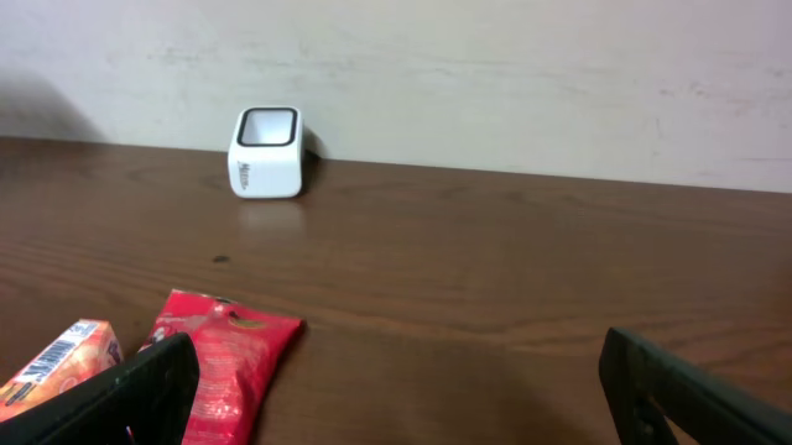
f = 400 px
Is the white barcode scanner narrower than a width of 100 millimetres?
Yes.
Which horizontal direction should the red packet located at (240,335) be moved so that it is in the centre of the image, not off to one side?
Right.
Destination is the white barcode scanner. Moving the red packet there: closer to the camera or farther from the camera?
Farther.
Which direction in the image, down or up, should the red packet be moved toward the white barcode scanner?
Up.
